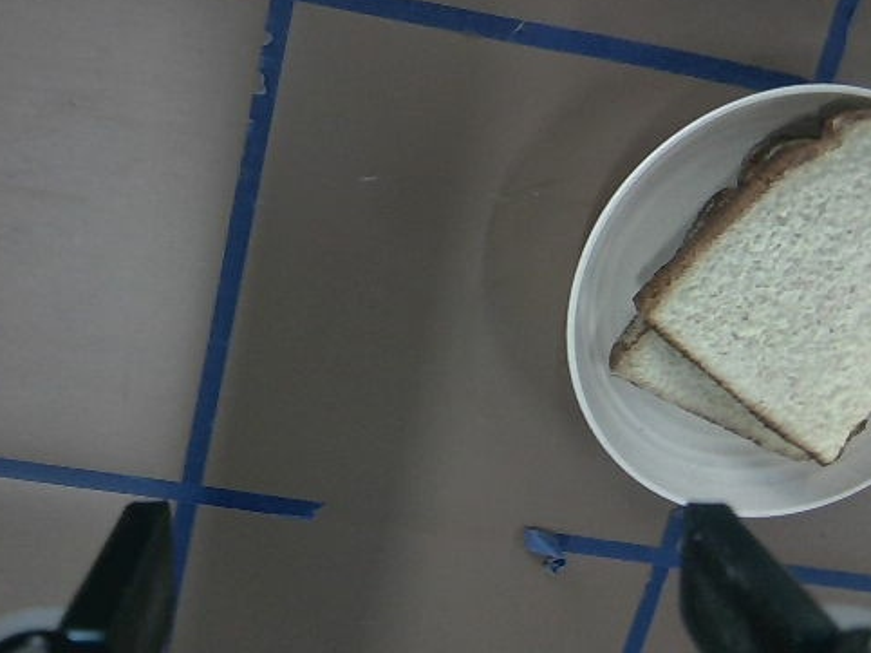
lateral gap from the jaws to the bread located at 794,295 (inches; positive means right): 7
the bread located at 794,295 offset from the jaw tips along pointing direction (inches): 8
